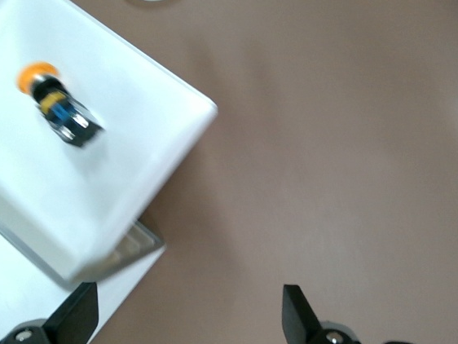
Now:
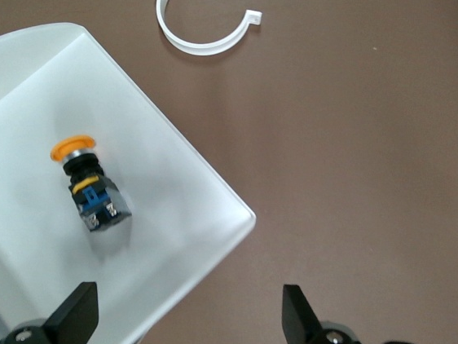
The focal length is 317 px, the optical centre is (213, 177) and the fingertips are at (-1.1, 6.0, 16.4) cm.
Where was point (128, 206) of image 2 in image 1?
[100, 122]
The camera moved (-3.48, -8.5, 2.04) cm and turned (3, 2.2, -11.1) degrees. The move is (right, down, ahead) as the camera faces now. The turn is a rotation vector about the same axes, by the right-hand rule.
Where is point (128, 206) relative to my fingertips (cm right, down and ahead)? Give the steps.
In image 1: (100, 122)
Lens distortion: small
Corrected for the turn = (100, 122) rotated by (-3, -2.2, 11.1) degrees = (99, 116)
Shift in y = 116 − 206 = -90 px
Pixels from centre = 116 − 177 = -61 px
Depth = (focal length × move down − pixels from centre × move ahead) / shift = (317 × (-8.5) − (-61) × 2.04) / (-90) = (-2694.5 − (-124.44)) / (-90) = -2570.06 / (-90) = 28.6 cm
Right of the camera = (x − centre x) × depth / focal length = (128 − 213) × 28.6 / 317 = -7.7 cm
Down from the camera = (y − centre y) × depth / focal length = (206 − 177) × 28.6 / 317 = 2.6 cm
Offset = (right, down, depth) − fingertips = (-7.7, 2.6, 28.6) − (-1.1, 6.0, 16.4) = (-6.6, -3.4, 12.2) cm
Would the fingertips close on that exact spot? no
